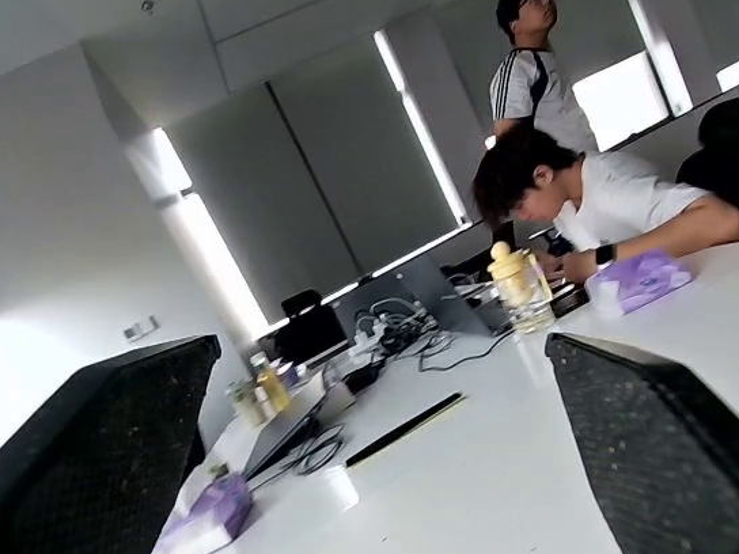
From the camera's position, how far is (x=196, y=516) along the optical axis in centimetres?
54.2

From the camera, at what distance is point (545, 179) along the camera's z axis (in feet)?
3.202

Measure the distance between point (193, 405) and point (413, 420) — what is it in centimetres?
60.8

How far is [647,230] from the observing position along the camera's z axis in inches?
34.55

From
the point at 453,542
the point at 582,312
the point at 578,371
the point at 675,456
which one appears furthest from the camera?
the point at 582,312

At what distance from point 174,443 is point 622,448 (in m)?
0.081

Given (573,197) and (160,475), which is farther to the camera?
(573,197)

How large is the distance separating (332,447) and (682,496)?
2.322 ft

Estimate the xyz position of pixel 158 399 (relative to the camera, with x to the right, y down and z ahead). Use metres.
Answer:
(-0.038, 0.022, 0.072)

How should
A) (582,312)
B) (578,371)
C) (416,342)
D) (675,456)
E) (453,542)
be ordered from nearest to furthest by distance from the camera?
(675,456)
(578,371)
(453,542)
(582,312)
(416,342)

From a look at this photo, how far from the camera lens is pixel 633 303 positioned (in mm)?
627

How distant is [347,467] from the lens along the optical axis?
59.2 centimetres

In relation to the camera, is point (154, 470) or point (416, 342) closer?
point (154, 470)

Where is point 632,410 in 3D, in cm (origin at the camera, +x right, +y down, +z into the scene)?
(4.3, 2.2, 6.5)

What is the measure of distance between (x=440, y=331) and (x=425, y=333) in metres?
0.068

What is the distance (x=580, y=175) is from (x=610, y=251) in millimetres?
272

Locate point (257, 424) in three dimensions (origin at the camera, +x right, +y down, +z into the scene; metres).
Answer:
(-0.257, 0.338, 0.912)

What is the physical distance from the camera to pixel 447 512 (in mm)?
388

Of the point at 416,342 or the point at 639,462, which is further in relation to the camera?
the point at 416,342

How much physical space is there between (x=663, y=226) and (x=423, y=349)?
55.3 cm

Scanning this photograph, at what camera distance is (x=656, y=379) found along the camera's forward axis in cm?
6.2

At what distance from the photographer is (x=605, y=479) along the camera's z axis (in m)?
0.073

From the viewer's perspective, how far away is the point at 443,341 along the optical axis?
1001 millimetres
